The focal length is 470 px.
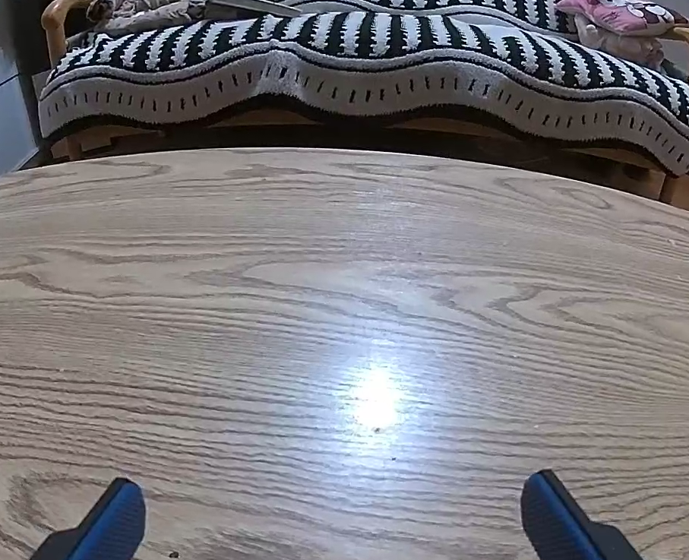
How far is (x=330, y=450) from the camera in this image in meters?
0.20

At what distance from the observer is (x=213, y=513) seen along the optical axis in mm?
174

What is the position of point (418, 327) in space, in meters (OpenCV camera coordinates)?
(0.042, 0.027, 0.262)

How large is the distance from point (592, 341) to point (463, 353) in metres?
0.09

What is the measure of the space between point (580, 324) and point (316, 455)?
18.4cm

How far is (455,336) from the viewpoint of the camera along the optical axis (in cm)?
25.7

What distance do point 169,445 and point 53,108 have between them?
3.577ft

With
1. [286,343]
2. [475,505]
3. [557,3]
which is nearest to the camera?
[475,505]

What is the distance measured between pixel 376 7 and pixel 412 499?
4.508 feet

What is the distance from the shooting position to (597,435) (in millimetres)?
205

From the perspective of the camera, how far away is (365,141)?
0.98m

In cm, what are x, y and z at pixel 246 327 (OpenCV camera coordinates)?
(-5.6, 2.6, 26.0)

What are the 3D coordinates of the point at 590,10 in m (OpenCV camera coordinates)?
(0.695, -0.806, 1.040)

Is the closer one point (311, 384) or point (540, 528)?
point (540, 528)

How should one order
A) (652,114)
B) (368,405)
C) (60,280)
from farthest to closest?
(652,114) > (60,280) > (368,405)

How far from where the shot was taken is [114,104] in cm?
93.1

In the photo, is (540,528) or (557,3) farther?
(557,3)

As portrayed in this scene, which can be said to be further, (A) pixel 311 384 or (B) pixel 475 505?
(A) pixel 311 384

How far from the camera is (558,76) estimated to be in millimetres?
858

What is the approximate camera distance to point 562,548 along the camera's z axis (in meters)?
0.08

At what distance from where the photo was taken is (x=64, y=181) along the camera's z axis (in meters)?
0.43

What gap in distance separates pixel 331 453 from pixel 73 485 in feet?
0.42

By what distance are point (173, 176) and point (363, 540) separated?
1.175 ft
